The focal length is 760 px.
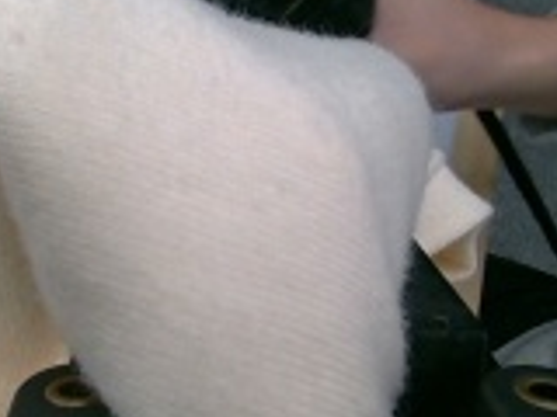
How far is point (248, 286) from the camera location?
68mm

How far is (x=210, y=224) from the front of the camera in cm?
6.8

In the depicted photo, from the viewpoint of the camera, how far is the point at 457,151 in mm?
543

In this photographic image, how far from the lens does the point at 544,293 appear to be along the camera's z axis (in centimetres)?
57.3

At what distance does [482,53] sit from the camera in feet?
1.19

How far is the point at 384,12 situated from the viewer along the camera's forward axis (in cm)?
34.9

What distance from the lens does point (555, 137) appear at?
39.9 cm

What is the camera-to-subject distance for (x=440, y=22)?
0.35 m

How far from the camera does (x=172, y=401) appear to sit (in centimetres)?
6.9
